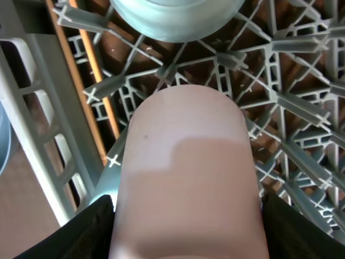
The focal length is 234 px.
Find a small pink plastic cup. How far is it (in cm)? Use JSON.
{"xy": [183, 151], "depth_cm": 8.4}
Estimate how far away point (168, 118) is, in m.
0.095
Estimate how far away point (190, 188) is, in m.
0.075
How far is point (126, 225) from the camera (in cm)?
7.5
